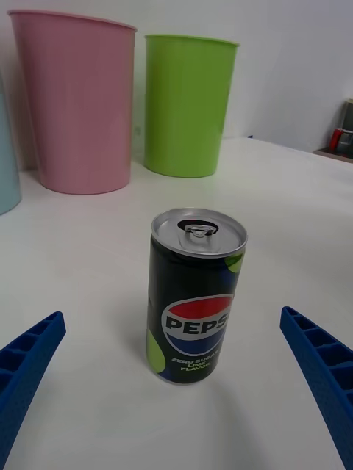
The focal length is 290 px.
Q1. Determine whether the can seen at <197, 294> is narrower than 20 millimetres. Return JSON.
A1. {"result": false}

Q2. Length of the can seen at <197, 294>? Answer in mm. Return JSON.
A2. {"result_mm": 113}

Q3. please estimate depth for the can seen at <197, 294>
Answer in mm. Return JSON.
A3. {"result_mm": 149}

